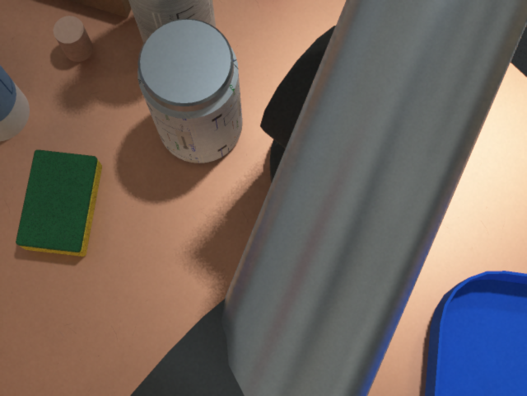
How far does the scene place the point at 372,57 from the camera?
312mm

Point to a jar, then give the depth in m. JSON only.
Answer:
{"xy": [192, 89], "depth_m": 0.571}

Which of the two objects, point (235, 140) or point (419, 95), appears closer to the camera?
point (419, 95)

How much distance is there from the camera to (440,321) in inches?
24.82

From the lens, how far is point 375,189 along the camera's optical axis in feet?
1.015

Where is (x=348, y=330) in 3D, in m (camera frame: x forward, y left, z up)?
(0.317, -0.037, -0.057)

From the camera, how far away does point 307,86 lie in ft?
1.760

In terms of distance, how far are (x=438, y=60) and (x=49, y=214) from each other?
17.89 inches

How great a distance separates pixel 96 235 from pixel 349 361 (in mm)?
417

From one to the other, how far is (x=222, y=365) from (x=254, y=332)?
2.1 cm

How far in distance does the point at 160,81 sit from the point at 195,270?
0.191 meters

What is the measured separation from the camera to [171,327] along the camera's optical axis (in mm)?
666

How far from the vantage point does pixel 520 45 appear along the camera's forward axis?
1476 mm

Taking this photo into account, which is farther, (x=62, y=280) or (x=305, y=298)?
(x=62, y=280)

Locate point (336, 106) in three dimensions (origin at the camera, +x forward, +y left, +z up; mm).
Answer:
(317, -32, 39)

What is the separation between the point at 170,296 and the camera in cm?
67.3

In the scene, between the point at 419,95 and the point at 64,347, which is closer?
the point at 419,95

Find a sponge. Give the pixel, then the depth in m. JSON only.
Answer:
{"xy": [59, 203], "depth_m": 0.668}

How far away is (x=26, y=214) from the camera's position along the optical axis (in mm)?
665
